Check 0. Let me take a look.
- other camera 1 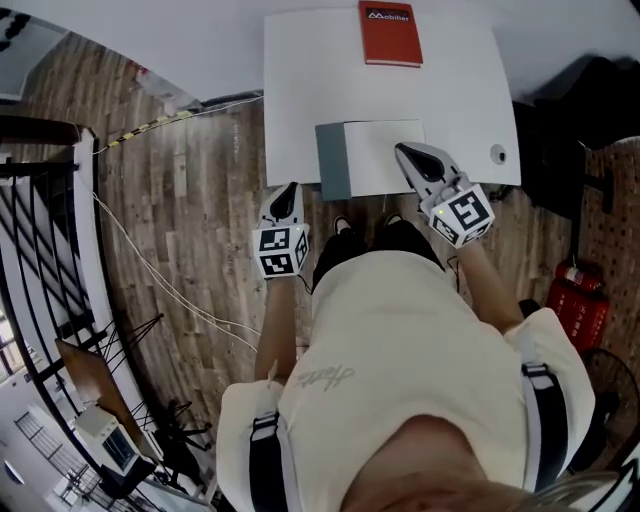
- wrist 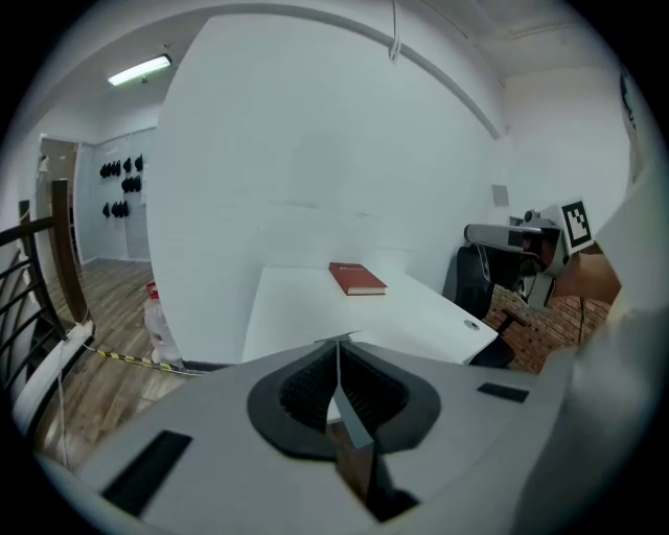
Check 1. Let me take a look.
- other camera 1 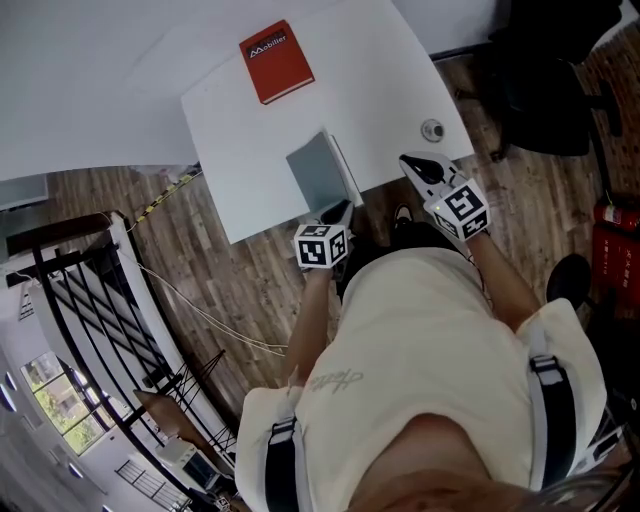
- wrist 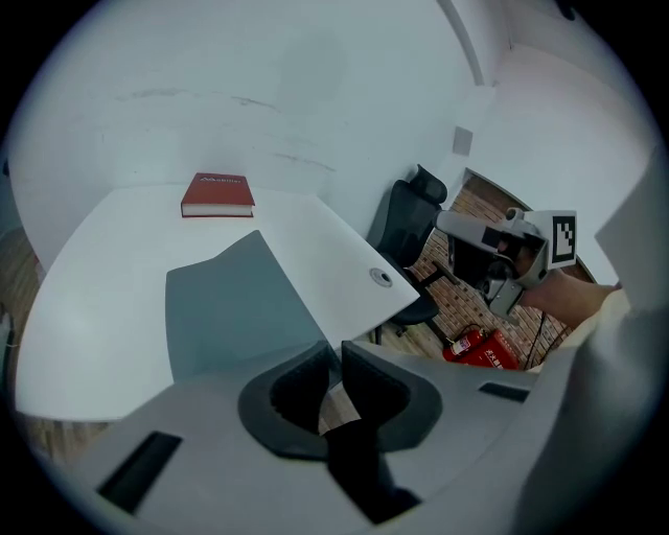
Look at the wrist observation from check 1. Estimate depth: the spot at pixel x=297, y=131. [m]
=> 0.448 meters
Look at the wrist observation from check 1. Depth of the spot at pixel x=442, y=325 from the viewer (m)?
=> 1.366 meters
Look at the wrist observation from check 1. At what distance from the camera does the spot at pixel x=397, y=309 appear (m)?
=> 0.313 meters
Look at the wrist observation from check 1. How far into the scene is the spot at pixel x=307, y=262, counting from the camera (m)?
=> 0.316 meters
